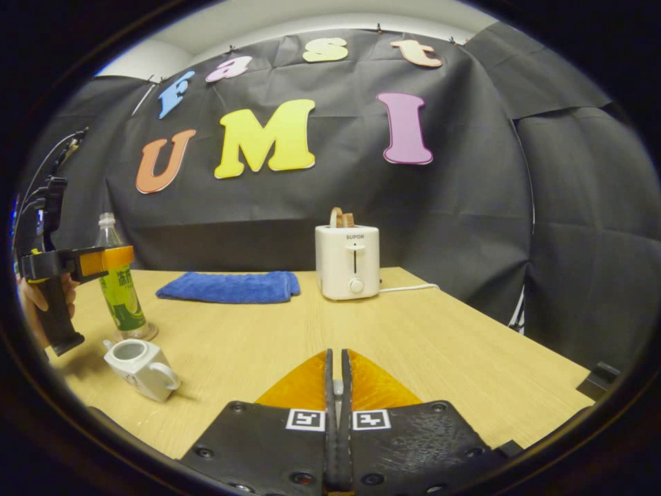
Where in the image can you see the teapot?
[138, 360]

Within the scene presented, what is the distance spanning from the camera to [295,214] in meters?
0.711

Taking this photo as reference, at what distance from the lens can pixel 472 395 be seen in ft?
0.499

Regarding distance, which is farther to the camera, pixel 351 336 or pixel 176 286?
pixel 176 286

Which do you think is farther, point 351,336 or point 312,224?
point 312,224

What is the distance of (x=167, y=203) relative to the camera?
0.699m

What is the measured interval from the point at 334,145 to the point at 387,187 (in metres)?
0.227

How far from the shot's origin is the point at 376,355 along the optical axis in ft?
0.858

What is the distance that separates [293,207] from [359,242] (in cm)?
33.2

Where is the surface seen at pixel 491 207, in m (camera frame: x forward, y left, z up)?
(0.615, -0.536, 0.171)

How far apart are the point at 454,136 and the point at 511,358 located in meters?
0.738

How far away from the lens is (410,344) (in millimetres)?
283

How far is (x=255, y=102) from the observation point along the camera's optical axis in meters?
0.666

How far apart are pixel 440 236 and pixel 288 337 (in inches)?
23.01

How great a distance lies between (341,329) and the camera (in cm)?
34.7

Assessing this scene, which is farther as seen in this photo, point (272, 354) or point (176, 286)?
point (176, 286)

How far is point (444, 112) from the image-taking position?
59.0 centimetres

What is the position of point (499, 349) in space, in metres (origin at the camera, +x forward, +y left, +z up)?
(0.227, -0.244, -0.158)
